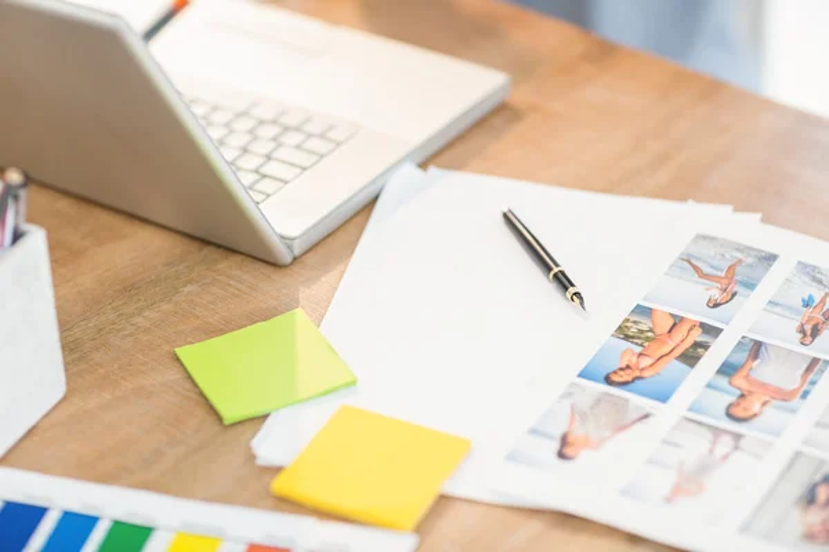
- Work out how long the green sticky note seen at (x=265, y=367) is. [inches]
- 2.9 in.
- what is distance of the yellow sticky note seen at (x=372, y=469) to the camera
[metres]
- 0.710 m.
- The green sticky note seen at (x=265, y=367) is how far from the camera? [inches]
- 30.2 in.
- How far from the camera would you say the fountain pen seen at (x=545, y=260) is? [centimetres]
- 82.6 cm.
